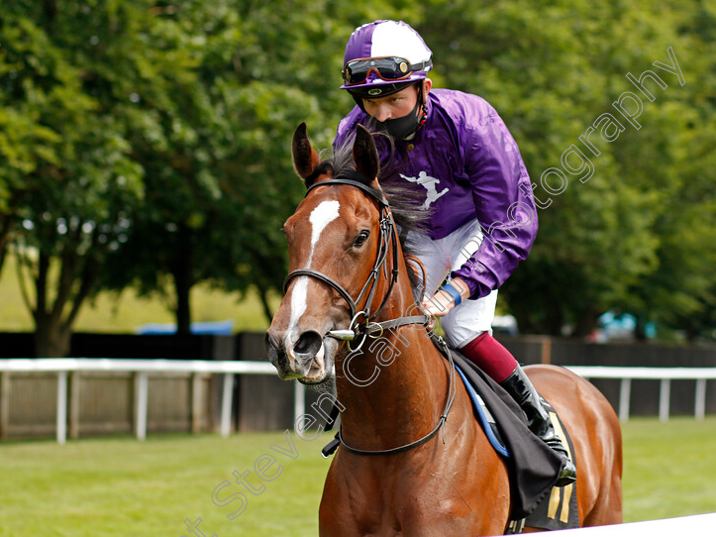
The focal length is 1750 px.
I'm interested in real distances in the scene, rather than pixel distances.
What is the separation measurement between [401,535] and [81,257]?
25422mm

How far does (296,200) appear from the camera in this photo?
2691cm

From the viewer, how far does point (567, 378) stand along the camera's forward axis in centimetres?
943

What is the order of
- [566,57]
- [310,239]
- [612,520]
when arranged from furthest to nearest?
[566,57] → [612,520] → [310,239]

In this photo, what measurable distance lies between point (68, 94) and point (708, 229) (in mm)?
26925

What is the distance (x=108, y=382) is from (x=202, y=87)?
4330 mm

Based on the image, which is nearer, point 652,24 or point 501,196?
point 501,196

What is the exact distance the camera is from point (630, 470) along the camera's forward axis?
20702 millimetres

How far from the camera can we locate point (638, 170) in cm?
4159

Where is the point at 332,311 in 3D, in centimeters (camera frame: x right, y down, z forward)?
(-8, 13, 513)

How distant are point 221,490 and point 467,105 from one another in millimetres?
9636

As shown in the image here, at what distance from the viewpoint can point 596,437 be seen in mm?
8937

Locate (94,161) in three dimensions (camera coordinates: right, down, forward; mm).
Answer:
(-3303, -1335, 22001)

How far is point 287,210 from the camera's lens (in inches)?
1088

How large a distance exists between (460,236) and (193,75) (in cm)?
1712

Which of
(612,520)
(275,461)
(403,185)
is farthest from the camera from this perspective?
(275,461)

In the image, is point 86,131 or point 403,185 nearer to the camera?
point 403,185

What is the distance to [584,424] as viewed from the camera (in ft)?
28.8

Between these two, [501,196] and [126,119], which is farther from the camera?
[126,119]

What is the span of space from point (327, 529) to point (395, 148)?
146cm

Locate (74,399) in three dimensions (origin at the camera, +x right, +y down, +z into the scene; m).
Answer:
(-3.83, 1.77, 23.70)

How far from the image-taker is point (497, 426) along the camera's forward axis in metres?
6.60

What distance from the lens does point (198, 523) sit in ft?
43.6
